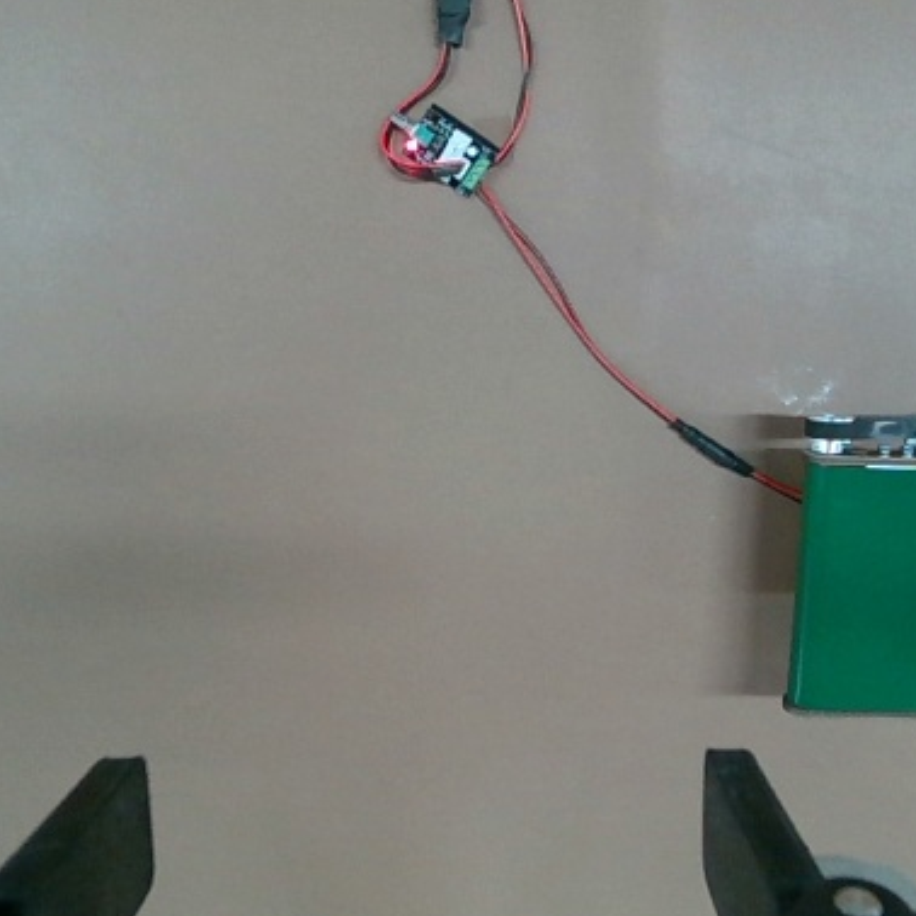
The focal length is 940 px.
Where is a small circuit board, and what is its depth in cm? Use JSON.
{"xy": [444, 141], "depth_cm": 55.6}
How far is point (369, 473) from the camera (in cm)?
60.0
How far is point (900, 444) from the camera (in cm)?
54.9
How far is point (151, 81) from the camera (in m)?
0.560
